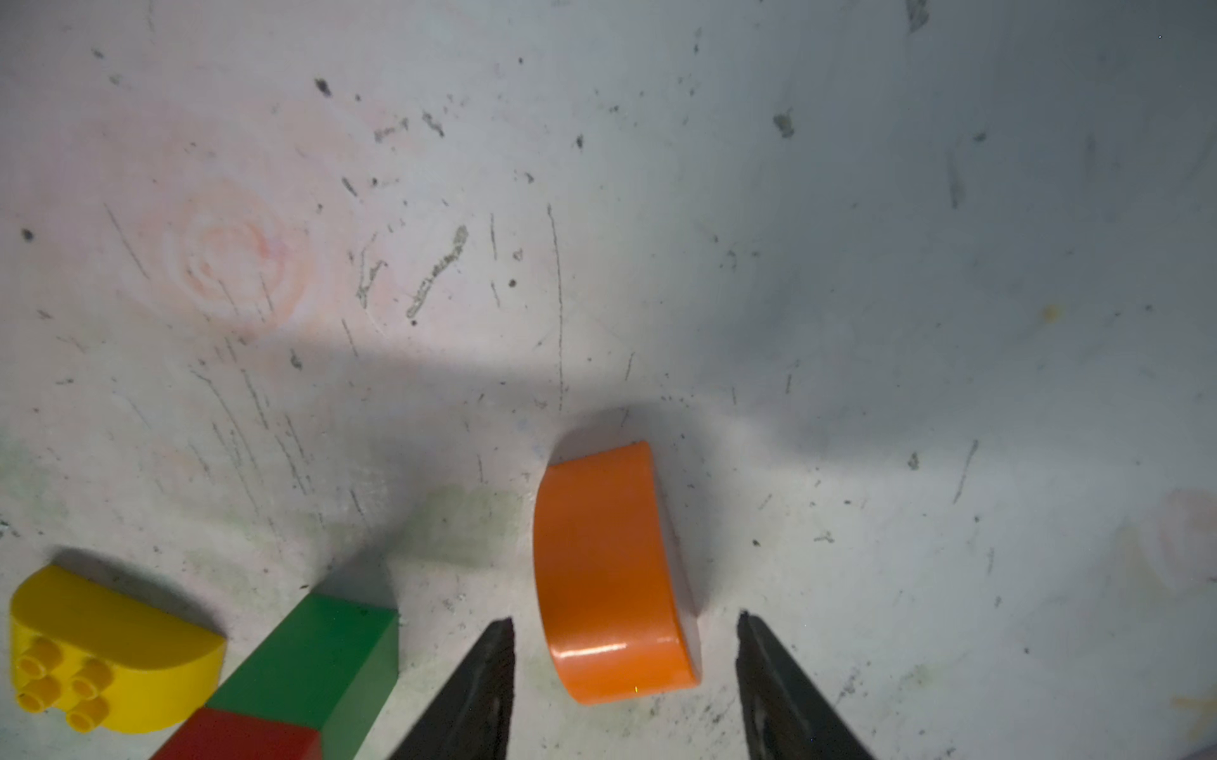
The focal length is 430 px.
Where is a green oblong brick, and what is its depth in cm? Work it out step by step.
Location: (319, 676)
Edge pixels: (263, 641), (387, 697)
Size in the image = √((387 - 263)² + (697 - 641)²) = 136 px
Actual size ≈ 4.2 cm
Distance from the camera = focal length × actual size / size in the image = 430 × 4.2 / 136 = 13.3 cm
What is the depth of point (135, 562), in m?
0.149
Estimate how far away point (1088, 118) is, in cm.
9.8
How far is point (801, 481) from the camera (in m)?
0.127
